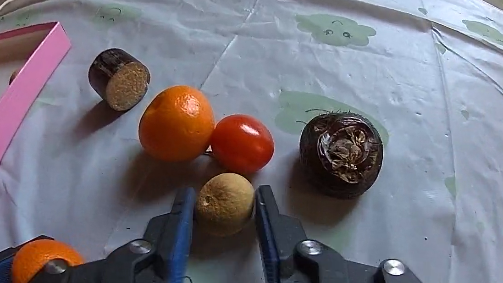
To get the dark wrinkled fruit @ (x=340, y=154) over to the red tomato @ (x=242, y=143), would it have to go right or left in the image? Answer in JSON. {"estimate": "left"}
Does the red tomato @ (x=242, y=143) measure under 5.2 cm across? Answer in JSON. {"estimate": true}
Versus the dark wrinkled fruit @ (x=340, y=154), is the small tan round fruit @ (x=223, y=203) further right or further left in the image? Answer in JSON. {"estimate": "left"}
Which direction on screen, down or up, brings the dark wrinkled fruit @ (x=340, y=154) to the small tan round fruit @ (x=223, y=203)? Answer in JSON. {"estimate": "down"}
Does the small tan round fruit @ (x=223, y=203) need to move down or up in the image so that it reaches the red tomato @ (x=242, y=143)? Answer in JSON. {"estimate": "up"}
